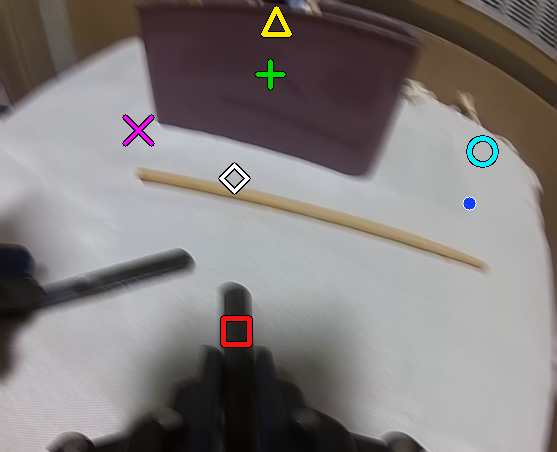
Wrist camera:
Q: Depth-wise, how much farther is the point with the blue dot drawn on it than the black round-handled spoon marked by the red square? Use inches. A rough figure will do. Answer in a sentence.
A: Measured from the camera, the point with the blue dot drawn on it sits behind the black round-handled spoon marked by the red square by 4 in.
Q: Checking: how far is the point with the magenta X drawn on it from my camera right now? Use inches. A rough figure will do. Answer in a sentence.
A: The image puts the point with the magenta X drawn on it at a depth of 9 in.
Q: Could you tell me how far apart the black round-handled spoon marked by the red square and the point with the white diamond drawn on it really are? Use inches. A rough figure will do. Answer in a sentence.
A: A straight line from the black round-handled spoon marked by the red square to the point with the white diamond drawn on it would be 4 in long.
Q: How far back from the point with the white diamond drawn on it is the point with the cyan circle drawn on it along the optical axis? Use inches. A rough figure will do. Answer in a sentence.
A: The additional distance from the camera to the point with the cyan circle drawn on it, beyond the point with the white diamond drawn on it, is 3 in.
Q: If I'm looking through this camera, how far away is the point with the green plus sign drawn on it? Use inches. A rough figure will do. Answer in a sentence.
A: The point with the green plus sign drawn on it is at a depth of 7 in.
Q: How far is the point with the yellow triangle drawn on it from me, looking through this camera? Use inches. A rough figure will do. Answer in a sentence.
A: In camera coordinates, the point with the yellow triangle drawn on it has a depth of 6 in.
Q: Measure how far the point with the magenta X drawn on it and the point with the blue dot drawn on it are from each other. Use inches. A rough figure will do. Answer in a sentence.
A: The real-world distance between the point with the magenta X drawn on it and the point with the blue dot drawn on it is approximately 11 in.
